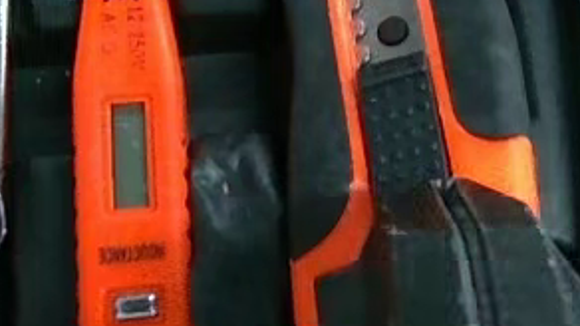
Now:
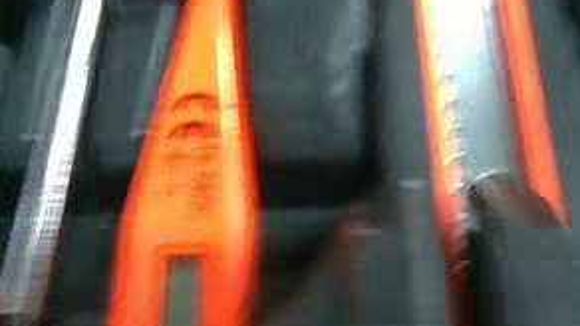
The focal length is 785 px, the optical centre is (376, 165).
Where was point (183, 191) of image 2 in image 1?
[120, 49]
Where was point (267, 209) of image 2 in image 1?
[188, 56]
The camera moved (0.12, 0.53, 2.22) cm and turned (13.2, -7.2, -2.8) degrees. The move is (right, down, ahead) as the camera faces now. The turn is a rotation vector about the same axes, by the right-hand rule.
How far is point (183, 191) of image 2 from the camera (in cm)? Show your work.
In image 1: (120, 49)
Lens distortion: small
With the camera's turn undone = (120, 49) rotated by (-13.2, 7.2, 2.8) degrees = (229, 222)
Parallax in x = 229 − 183 = 46 px
Pixels from centre = 229 − 376 = -147 px
Depth = (focal length × move right − pixels from centre × move ahead) ÷ parallax = (785 × 0.12 − (-147) × 2.22) ÷ 46 = (94.2 − (-326.34)) ÷ 46 = 420.54 ÷ 46 = 9.1 cm
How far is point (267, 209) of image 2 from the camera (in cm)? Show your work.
In image 1: (188, 56)
Lens distortion: small
With the camera's turn undone = (188, 56) rotated by (-13.2, 7.2, 2.8) degrees = (292, 232)
Parallax in x = 292 − 267 = 25 px
Pixels from centre = 292 − 376 = -84 px
Depth = (focal length × move right − pixels from centre × move ahead) ÷ parallax = (785 × 0.12 − (-84) × 2.22) ÷ 25 = (94.2 − (-186.48)) ÷ 25 = 280.68 ÷ 25 = 11.2 cm
